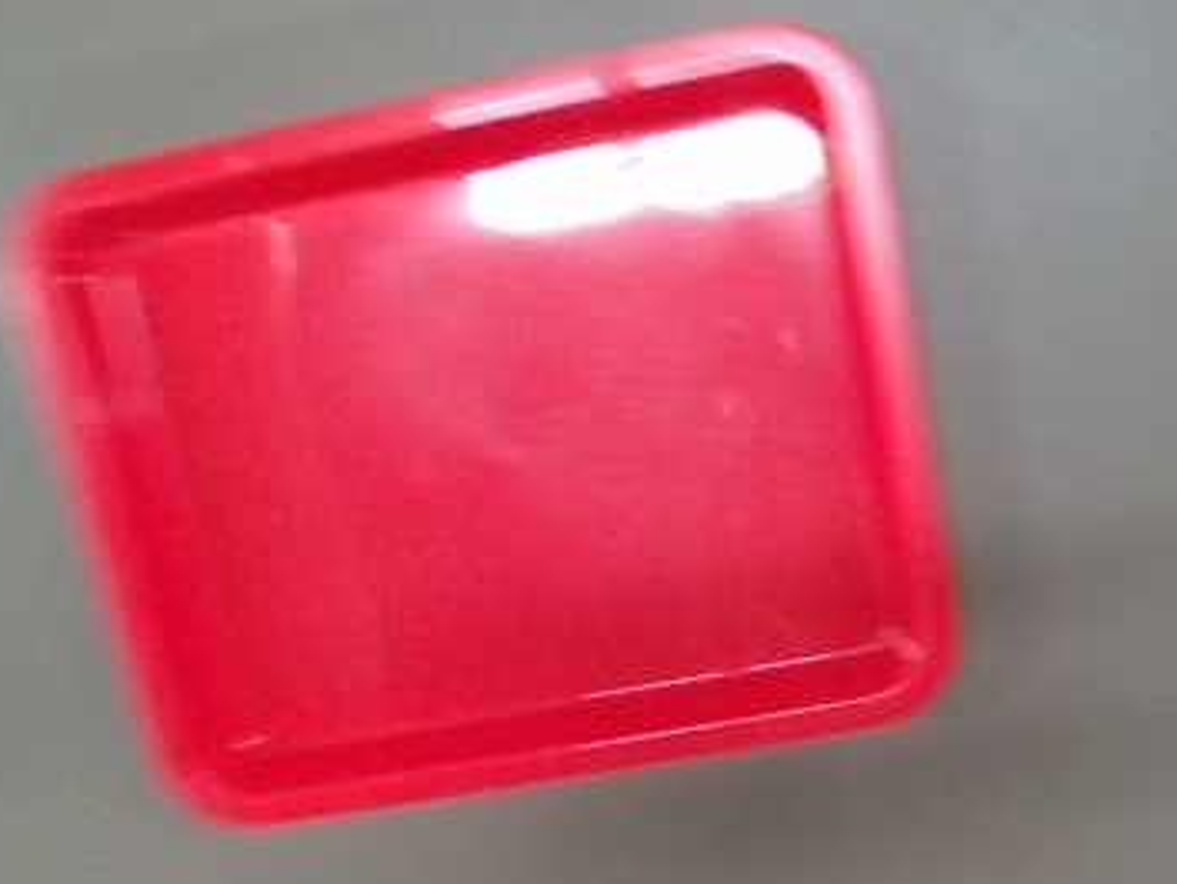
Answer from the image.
the bare red tray_width - 338 mm
viewer distance to the bare red tray - 521 mm
